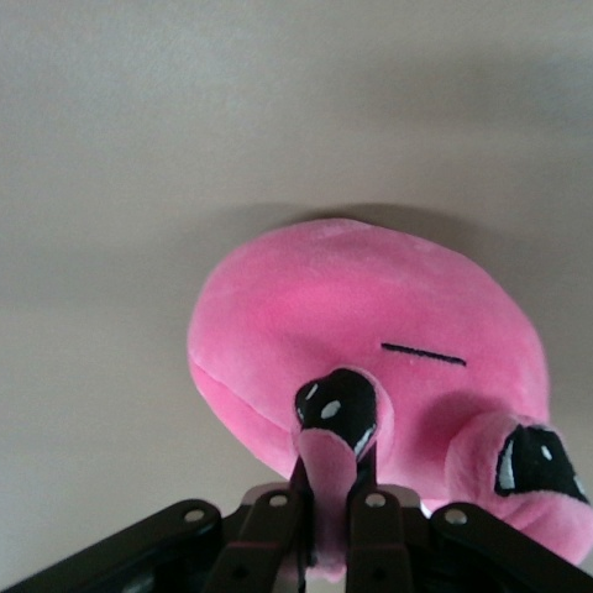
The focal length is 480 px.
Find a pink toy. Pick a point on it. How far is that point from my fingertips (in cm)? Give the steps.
Where the fingertips would meet: pixel (338, 482), depth ≈ 16.4 cm
Pink toy: pixel (344, 336), depth ≈ 18.7 cm
Forward = object depth - fingertip depth = 18.7 - 16.4 = 2.3 cm
Right of the fingertips ≈ 0.1 cm
Down from the fingertips ≈ -4.9 cm
Straight-line distance = √(forward² + right² + down²) = √(2.3² + 0.1² + (-4.9)²) = 5.4 cm
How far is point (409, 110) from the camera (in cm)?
26.1
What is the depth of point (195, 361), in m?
0.217
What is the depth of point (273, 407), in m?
0.190
